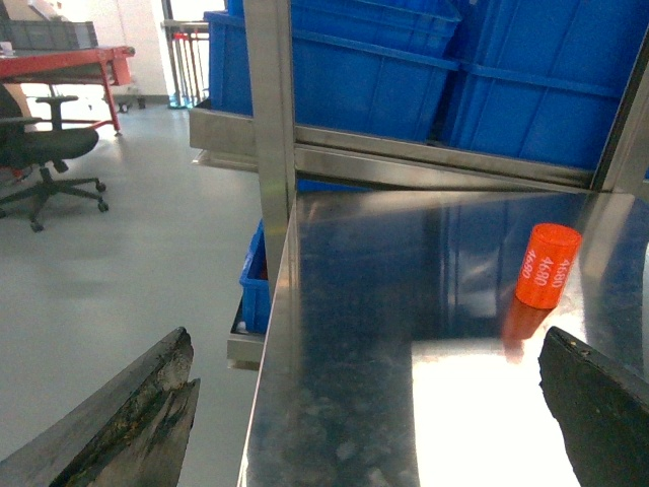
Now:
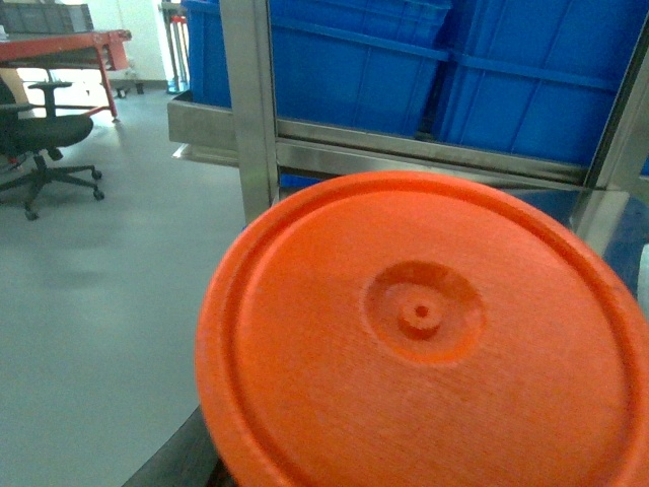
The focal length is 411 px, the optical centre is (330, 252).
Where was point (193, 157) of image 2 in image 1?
[211, 163]
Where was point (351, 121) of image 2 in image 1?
[364, 128]
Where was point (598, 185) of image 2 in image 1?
[604, 188]
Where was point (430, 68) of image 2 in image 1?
[440, 77]
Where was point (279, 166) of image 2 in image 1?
[296, 171]
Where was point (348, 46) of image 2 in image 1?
[362, 56]
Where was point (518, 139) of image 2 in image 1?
[526, 145]
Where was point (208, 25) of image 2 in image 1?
[229, 37]
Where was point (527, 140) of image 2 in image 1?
[535, 146]
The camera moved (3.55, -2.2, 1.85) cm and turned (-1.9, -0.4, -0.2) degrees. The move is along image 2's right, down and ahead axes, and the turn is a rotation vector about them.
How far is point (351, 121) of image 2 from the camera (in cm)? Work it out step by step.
Match in image 1: (364, 128)
Lens distortion: small
With the camera's turn undone = (364, 128) rotated by (1.9, 0.4, 0.2) degrees = (368, 113)
Parallax in x = 368 - 351 = 17 px
Pixels from centre = 368 - 330 = 38 px
Depth = (focal length * move right - pixels from centre * move ahead) / parallax = (411 * 3.55 - 38 * 1.85) / 17 = (1459.05 - 70.3) / 17 = 1388.75 / 17 = 81.7 cm
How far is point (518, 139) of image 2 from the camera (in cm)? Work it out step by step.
Match in image 1: (526, 145)
Lens distortion: small
With the camera's turn undone = (526, 145) rotated by (1.9, 0.4, 0.2) degrees = (532, 131)
Parallax in x = 532 - 518 = 14 px
Pixels from centre = 532 - 330 = 202 px
Depth = (focal length * move right - pixels from centre * move ahead) / parallax = (411 * 3.55 - 202 * 1.85) / 14 = (1459.05 - 373.7) / 14 = 1085.35 / 14 = 77.5 cm
